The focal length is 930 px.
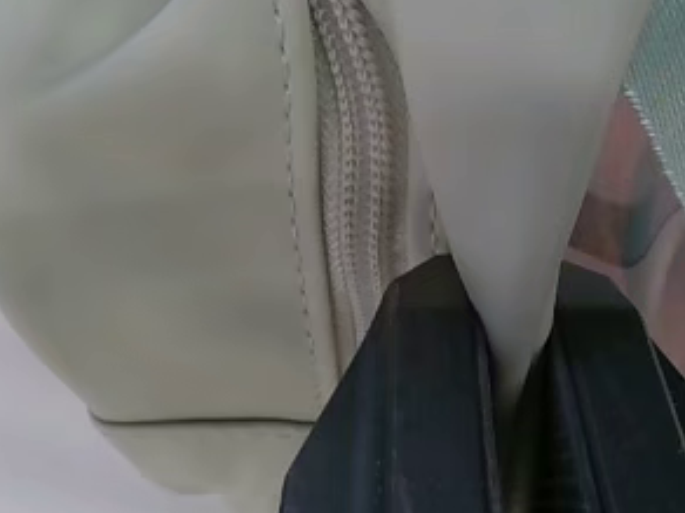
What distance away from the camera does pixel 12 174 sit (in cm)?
11.1

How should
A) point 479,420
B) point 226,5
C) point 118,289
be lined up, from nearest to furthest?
point 479,420 < point 226,5 < point 118,289

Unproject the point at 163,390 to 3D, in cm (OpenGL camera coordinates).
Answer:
(-2.6, -1.9, -13.6)

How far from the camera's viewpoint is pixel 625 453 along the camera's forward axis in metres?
0.06

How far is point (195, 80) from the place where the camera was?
98mm

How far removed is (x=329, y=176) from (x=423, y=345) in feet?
0.12

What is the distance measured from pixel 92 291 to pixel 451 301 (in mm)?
60

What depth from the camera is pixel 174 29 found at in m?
0.10

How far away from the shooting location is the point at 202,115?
100 millimetres

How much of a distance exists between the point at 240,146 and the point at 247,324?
29mm

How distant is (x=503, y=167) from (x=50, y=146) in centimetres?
5.7

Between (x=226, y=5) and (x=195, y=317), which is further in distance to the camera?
(x=195, y=317)

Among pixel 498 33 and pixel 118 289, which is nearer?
pixel 498 33

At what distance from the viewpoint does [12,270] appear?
12.1 cm

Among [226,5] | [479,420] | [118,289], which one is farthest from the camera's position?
[118,289]

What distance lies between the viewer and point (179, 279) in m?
0.12

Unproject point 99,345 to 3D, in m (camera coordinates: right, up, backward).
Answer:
(-0.033, -0.012, -0.129)

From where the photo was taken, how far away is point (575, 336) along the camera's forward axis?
0.07 m

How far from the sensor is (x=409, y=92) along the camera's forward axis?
81 mm

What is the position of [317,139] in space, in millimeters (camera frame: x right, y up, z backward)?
(-3, 13, -99)

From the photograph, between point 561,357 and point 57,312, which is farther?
point 57,312

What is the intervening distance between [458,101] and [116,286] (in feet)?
0.20

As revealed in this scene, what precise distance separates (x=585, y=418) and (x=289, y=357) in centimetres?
6.3
